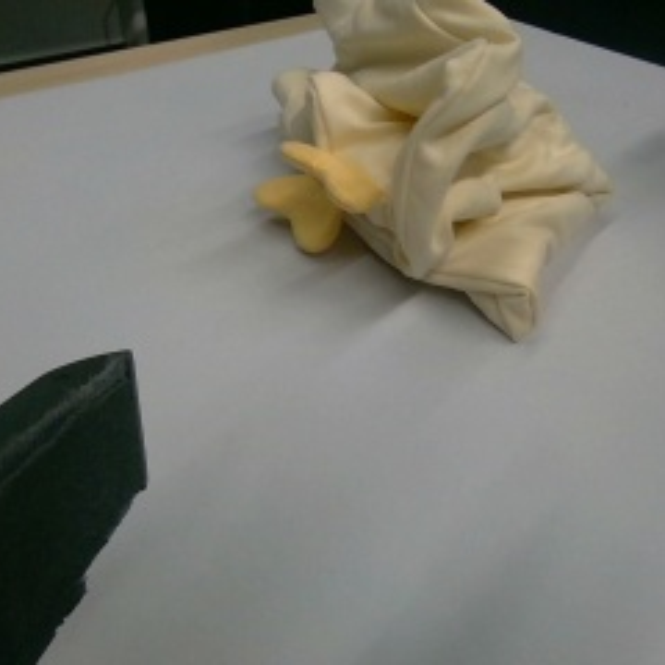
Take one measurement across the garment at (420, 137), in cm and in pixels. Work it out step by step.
Real size ≈ 17.8 cm
Endpoints: (280, 78), (596, 211)
Size in pixels = sqrt((596 - 280)^2 + (211 - 78)^2) = 343 px
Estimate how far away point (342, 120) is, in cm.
24.5
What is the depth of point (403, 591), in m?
0.165
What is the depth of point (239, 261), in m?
0.265
